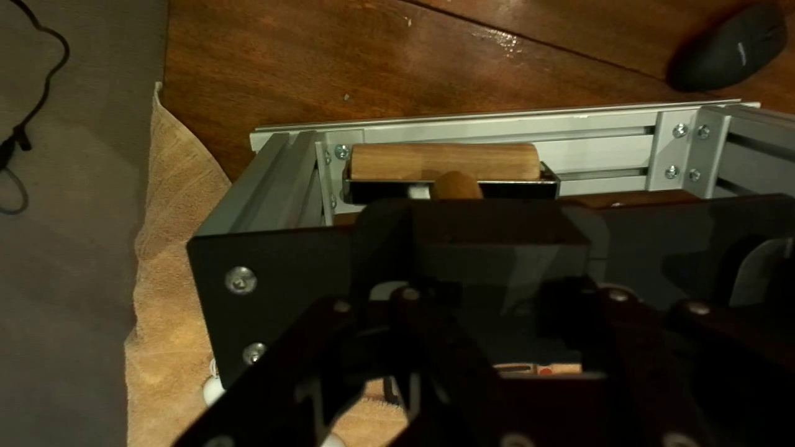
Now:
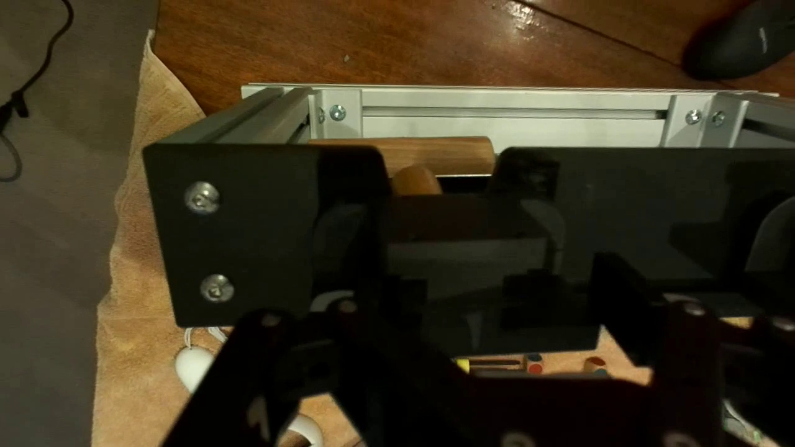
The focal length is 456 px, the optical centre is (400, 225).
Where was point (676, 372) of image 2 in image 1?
on the gripper
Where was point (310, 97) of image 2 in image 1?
[317, 143]
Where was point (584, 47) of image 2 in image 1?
[572, 69]
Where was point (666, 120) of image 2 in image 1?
[654, 135]
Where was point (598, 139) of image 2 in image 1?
[591, 158]
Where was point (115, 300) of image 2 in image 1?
[141, 338]
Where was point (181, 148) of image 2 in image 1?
[219, 239]
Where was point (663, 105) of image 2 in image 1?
[650, 121]
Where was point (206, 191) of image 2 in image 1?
[244, 274]
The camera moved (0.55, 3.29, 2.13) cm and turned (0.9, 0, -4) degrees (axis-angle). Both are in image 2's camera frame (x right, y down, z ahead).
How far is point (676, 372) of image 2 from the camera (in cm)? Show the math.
Match in image 1: it moves with the camera, so can't triangulate
Depth by eye ≈ 8.8 cm
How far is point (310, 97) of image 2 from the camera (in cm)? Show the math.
Match in image 1: (317, 143)
Lens distortion: small
With the camera's turn undone = (317, 143) rotated by (-0.9, 0, 4) degrees = (323, 145)
Parallax in y = 145 - 97 = 48 px
Pixels from centre = 145 - 225 = -80 px
Depth = (focal length · move down - pixels from centre · move ahead) / parallax = (456 · 3.29 - (-80) · 2.13) / 48 = (1500.24 - (-170.4)) / 48 = 1670.64 / 48 = 34.8 cm
